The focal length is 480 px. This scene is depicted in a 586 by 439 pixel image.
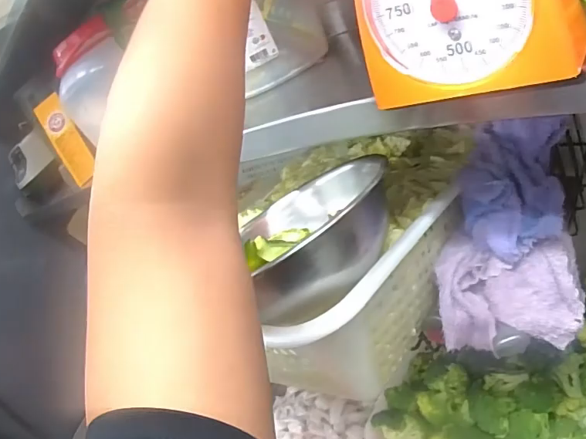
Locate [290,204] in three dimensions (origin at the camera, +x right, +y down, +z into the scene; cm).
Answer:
(-0.2, -1.4, 47.1)

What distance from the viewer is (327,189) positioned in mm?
424

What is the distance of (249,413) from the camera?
188 millimetres

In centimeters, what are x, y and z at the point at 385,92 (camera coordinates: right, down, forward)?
(5.2, -7.7, 27.7)

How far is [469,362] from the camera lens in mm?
597

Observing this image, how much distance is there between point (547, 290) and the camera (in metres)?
0.343

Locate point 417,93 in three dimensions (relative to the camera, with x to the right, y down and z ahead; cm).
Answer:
(6.8, -7.4, 26.2)

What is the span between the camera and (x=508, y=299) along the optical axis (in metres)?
0.357

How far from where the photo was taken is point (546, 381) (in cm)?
48.4

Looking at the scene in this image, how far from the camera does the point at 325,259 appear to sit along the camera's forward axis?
345 mm

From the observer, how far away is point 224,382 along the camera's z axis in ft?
0.600

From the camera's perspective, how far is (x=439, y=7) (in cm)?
23.2
